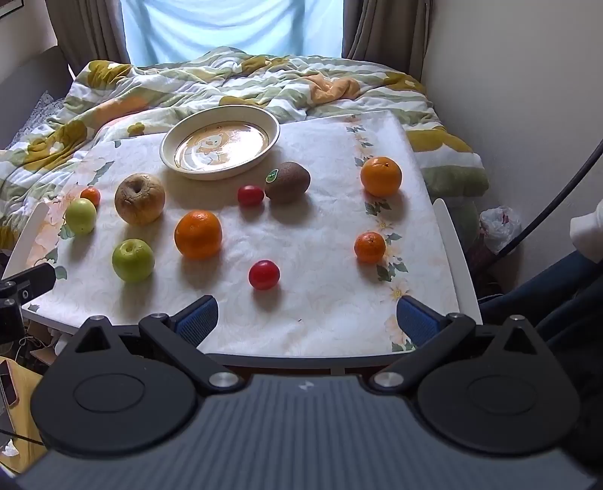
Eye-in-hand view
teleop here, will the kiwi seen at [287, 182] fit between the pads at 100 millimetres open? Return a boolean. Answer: True
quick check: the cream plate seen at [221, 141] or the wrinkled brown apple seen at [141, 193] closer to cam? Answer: The wrinkled brown apple.
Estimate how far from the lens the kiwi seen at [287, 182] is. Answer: 343 millimetres.
